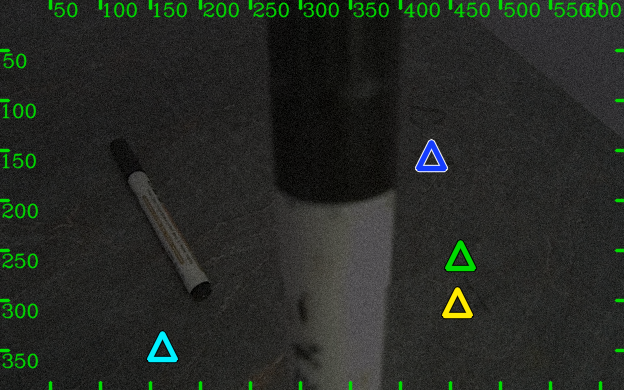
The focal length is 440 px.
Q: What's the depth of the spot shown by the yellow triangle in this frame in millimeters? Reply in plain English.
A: From the lens, the spot shown by the yellow triangle is about 333 millimeters away.
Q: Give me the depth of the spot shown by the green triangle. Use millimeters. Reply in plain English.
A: The photo places the spot shown by the green triangle at a depth of 361 millimeters.
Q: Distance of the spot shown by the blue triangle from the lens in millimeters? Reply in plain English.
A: The photo places the spot shown by the blue triangle at a depth of 429 millimeters.
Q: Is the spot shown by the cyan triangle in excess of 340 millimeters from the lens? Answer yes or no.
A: No.
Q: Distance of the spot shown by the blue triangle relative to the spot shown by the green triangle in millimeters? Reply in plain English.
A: Measured point to point, the spot shown by the green triangle and the spot shown by the blue triangle are 107 millimeters apart.
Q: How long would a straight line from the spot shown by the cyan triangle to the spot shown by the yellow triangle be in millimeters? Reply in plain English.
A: The distance from the spot shown by the cyan triangle to the spot shown by the yellow triangle is 214 millimeters.
